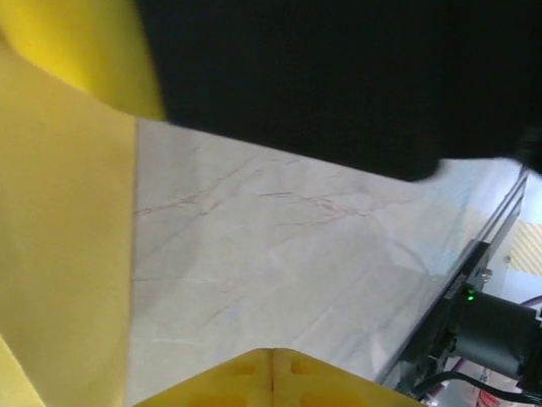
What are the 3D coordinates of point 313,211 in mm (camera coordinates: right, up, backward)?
(16, -3, -153)

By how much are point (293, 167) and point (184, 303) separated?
5.7 cm

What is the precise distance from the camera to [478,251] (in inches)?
16.04

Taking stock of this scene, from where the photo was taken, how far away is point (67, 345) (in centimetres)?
8.6

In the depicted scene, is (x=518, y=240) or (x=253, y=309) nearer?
(x=253, y=309)

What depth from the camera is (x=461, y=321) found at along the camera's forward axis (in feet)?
1.104

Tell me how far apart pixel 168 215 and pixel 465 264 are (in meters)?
0.363

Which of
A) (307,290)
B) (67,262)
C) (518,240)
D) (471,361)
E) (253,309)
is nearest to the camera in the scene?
(67,262)

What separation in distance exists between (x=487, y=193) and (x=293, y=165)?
0.328m

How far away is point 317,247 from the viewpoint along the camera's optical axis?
0.528 ft

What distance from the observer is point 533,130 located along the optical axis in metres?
0.053

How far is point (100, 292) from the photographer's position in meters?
0.090

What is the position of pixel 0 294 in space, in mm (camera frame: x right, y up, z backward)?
(-51, -17, -74)

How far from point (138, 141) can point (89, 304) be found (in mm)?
38

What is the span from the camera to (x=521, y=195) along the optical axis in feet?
1.896

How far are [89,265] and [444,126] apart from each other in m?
0.075

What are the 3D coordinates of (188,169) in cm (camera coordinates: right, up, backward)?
(-2.1, 0.9, -10.2)

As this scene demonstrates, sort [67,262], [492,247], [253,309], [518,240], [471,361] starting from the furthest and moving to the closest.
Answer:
1. [518,240]
2. [492,247]
3. [471,361]
4. [253,309]
5. [67,262]

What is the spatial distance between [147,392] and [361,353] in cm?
15.0

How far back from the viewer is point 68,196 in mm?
80

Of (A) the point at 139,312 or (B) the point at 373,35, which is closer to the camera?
(B) the point at 373,35

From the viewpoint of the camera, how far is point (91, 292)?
3.47 inches

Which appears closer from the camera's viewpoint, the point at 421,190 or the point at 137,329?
the point at 137,329
